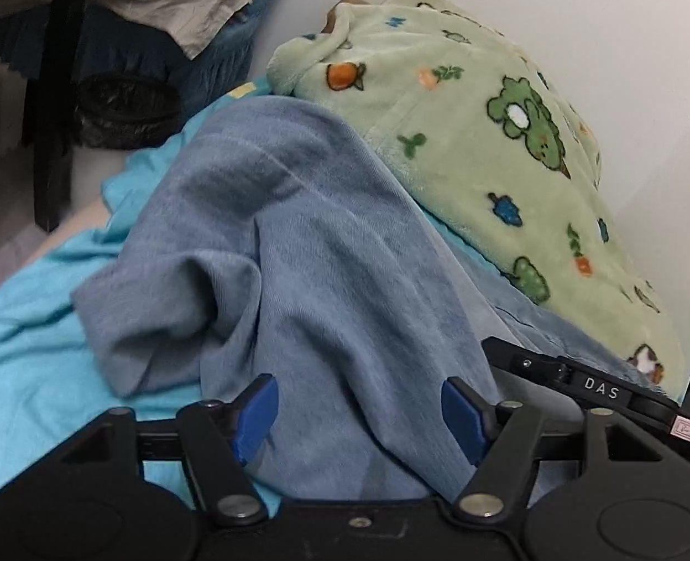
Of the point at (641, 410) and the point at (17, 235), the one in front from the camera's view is the point at (641, 410).
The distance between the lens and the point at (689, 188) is 838 mm.
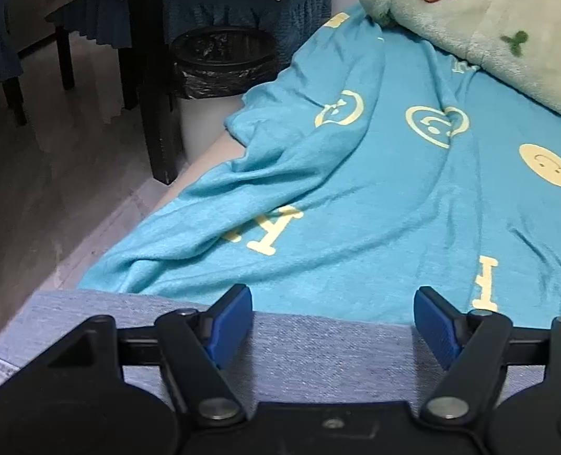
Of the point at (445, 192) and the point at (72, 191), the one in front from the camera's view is the point at (445, 192).
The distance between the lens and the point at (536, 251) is 239 mm.
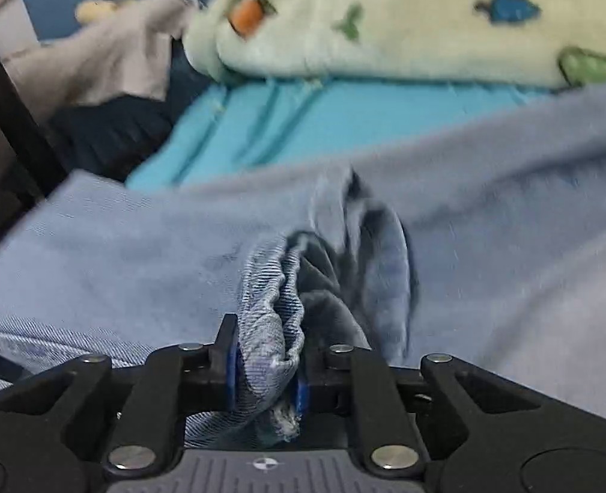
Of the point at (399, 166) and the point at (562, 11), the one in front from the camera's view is the point at (399, 166).
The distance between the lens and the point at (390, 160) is 256 mm.
